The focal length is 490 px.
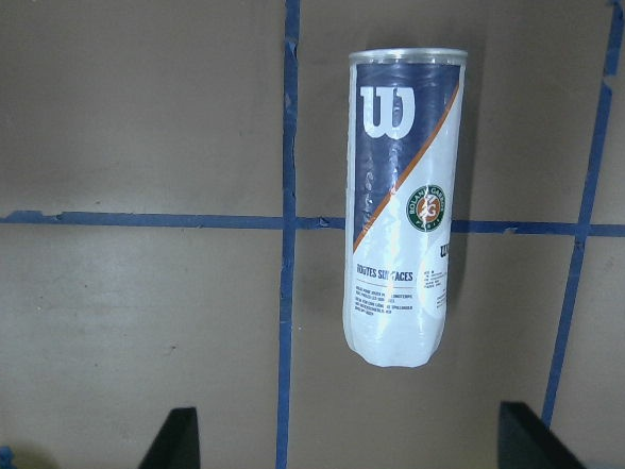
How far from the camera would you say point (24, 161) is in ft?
1.202

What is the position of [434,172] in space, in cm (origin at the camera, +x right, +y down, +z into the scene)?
(7.7, -3.9, 31.1)

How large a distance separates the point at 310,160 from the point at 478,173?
13.1 cm

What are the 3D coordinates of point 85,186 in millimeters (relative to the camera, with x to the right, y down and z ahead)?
(-172, -36, 373)

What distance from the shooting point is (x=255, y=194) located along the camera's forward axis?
1.247 ft

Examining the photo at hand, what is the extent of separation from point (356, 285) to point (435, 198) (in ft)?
0.266

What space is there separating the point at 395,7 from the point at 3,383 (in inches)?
17.13

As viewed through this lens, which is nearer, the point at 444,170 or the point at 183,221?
the point at 444,170

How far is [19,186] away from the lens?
0.371 m

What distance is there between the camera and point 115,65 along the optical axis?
0.351m

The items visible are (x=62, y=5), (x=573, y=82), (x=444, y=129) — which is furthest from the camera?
(x=573, y=82)

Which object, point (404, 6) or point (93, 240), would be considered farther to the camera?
point (93, 240)

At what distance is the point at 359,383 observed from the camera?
428 mm

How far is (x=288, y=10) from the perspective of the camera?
0.346m

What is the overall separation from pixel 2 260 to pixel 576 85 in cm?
46.2

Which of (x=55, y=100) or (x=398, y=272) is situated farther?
(x=55, y=100)

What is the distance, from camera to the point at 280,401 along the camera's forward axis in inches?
16.89

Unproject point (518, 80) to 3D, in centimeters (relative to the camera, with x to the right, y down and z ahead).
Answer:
(15.3, -11.5, 36.5)

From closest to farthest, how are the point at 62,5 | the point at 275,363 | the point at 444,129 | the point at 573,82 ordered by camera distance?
the point at 444,129
the point at 62,5
the point at 573,82
the point at 275,363

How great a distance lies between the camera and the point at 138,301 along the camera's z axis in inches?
15.71

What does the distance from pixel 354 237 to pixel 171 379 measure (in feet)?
0.682

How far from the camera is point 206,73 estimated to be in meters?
0.355

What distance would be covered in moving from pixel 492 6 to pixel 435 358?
28.1 centimetres
